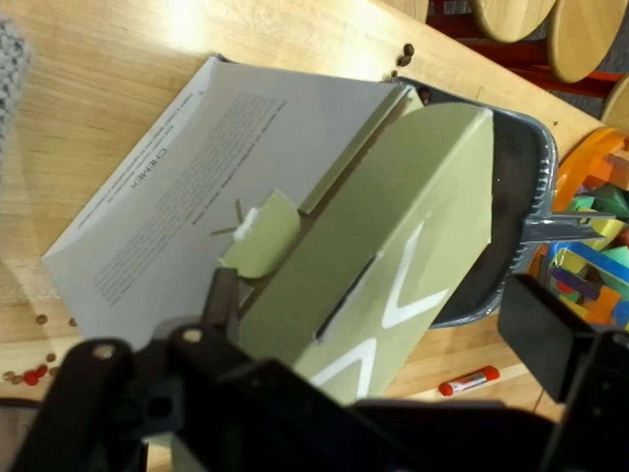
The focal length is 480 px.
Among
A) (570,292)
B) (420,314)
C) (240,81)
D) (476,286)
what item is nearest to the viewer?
(420,314)

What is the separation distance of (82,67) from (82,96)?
1.5 centimetres

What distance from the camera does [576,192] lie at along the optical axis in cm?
65.1

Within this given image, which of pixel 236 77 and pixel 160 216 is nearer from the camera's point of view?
pixel 160 216

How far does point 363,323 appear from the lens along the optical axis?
0.547ft

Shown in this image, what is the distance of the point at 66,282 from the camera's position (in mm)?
237

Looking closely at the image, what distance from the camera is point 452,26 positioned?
1088mm

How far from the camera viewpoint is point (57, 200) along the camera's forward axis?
0.852 feet

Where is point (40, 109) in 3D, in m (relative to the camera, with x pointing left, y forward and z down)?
(0.141, 0.239, -0.065)

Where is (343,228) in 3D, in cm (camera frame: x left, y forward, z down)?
(-0.9, 16.1, -0.3)

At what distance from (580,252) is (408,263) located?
1.775 feet

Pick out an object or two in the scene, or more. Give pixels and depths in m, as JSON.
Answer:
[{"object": "partly raised lid", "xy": [453, 216], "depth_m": 0.187}, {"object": "Chemex box", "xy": [204, 164], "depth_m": 0.230}]

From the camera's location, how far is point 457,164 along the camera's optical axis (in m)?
0.165

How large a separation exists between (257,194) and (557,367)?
0.390ft

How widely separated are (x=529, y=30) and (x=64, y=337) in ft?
3.661

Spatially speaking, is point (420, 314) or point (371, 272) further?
point (420, 314)

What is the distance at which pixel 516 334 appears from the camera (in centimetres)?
15.5

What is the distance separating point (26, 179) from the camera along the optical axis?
246mm
